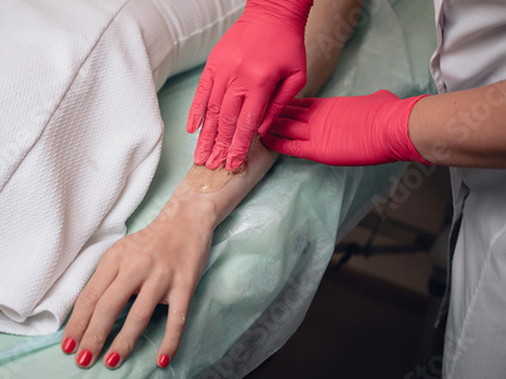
The depth of the pink latex glove at [346, 130] is 64.1 cm.
The depth of pixel [1, 131] is 54.6 cm.
The depth of pixel [26, 176] is 54.9 cm.
The depth of pixel [242, 245] is 61.3 cm.
The depth of pixel [10, 190] is 54.7 cm.
The distance of pixel [10, 190] from the pink latex glove at [346, 130] is about 30.2 cm.
Pixel [242, 245] and pixel [26, 176] sit about 19.4 cm from each other.
